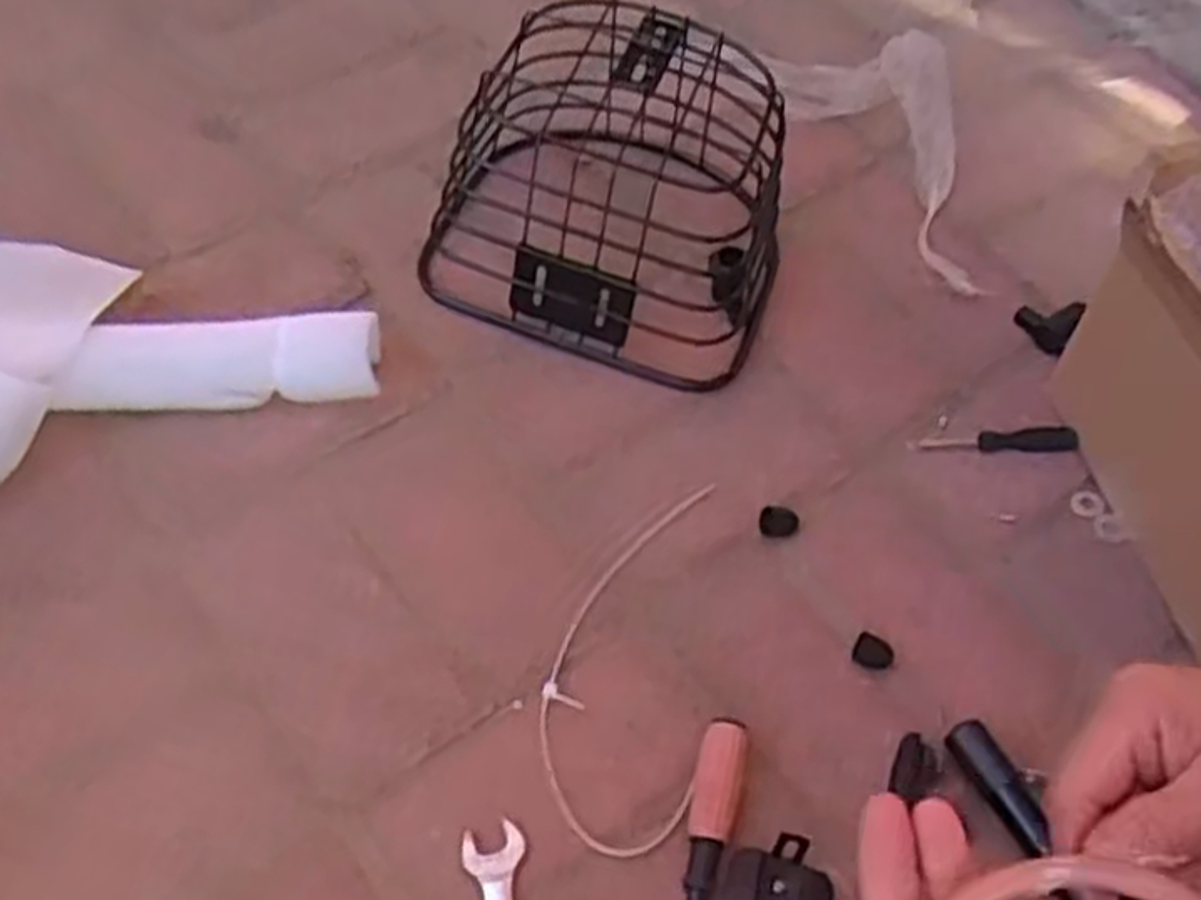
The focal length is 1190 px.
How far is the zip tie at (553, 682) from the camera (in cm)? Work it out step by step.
Opposite edges: (653, 522), (628, 860)
True size across the line of sight ≈ 20.1 cm
Apparent size = √((653 − 628)² + (860 − 522)²) = 339 px
Distance from the camera = focal length × true size ÷ apparent size = 1190 × 20.1 ÷ 339 = 70.6 cm
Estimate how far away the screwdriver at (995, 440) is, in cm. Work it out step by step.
Opposite edges: (917, 441), (1078, 440)
True size across the line of sight ≈ 10.8 cm
Apparent size = √((1078 − 917)² + (441 − 440)²) = 161 px
Distance from the camera = focal length × true size ÷ apparent size = 1190 × 10.8 ÷ 161 = 79.8 cm
